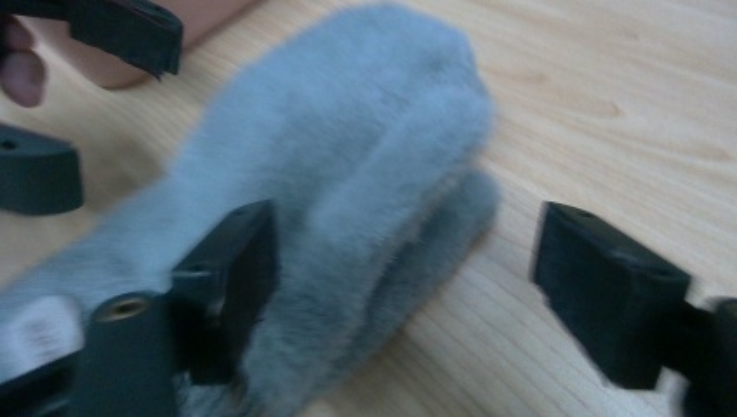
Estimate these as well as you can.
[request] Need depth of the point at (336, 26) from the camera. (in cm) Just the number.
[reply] 16.8
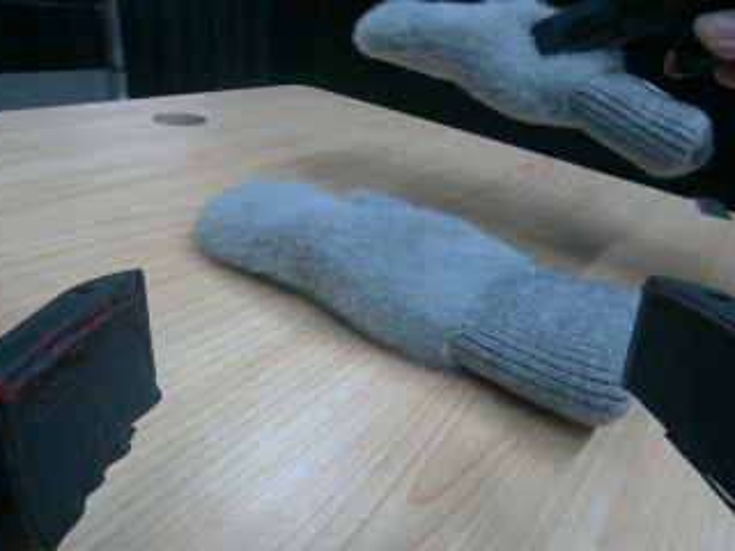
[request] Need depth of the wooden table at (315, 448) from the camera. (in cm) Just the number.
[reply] 16.1
